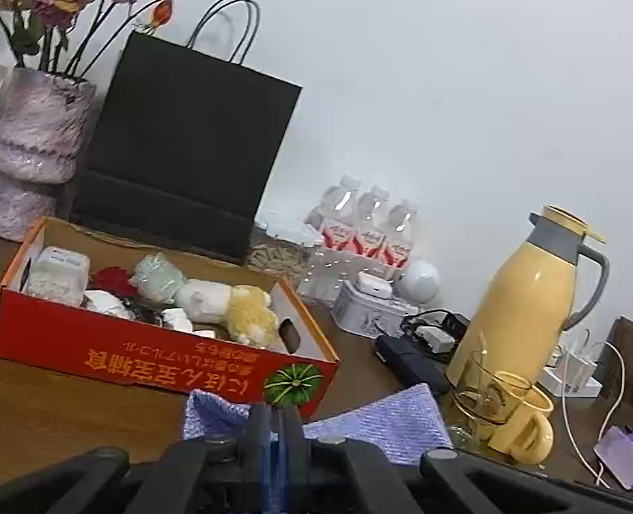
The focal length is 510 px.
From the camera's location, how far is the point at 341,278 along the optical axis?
86.9cm

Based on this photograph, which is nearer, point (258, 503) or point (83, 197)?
point (258, 503)

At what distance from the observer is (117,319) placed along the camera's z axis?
0.404 metres

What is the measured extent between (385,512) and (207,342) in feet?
1.269

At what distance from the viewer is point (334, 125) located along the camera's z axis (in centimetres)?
83.0

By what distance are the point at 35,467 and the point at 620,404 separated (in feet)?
4.311

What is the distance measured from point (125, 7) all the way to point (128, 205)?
30.7cm

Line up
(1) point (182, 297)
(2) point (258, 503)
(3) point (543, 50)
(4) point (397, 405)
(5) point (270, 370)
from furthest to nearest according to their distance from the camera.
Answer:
(3) point (543, 50)
(1) point (182, 297)
(5) point (270, 370)
(4) point (397, 405)
(2) point (258, 503)

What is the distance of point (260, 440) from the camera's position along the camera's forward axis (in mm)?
106

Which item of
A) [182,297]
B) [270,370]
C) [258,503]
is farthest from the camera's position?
[182,297]

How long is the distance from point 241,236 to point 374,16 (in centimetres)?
43.2

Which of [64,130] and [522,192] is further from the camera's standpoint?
[522,192]

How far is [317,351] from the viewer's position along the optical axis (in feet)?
1.768

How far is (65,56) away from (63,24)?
0.086 m

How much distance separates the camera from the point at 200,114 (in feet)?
2.160

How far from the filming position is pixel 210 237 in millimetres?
716

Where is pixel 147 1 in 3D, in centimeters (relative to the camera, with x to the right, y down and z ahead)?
(-24.6, -39.1, 67.0)

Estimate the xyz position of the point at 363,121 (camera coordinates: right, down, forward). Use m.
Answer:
(0.081, -0.230, 0.841)

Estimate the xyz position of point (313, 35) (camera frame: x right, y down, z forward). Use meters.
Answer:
(0.001, -0.359, 0.769)

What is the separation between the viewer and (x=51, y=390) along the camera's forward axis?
37.9 centimetres

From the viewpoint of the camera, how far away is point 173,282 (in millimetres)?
601

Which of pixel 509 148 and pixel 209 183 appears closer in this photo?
pixel 209 183

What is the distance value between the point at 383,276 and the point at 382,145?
22.7 cm
